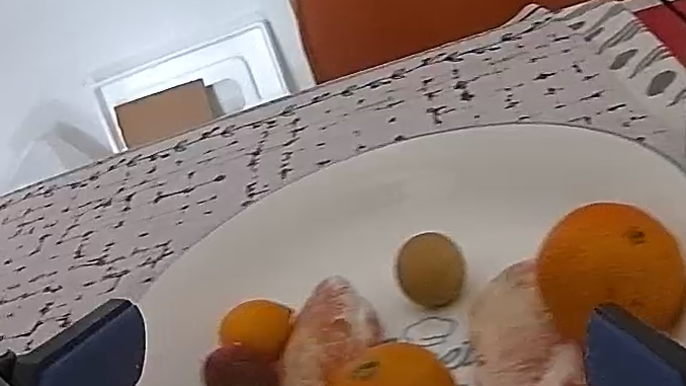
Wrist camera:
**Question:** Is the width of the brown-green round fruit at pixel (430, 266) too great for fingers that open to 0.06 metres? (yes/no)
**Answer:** no

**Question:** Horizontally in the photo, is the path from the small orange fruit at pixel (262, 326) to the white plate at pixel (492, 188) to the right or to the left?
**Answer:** right

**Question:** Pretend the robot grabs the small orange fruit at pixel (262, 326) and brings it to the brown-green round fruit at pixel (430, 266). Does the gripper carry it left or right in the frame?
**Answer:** right

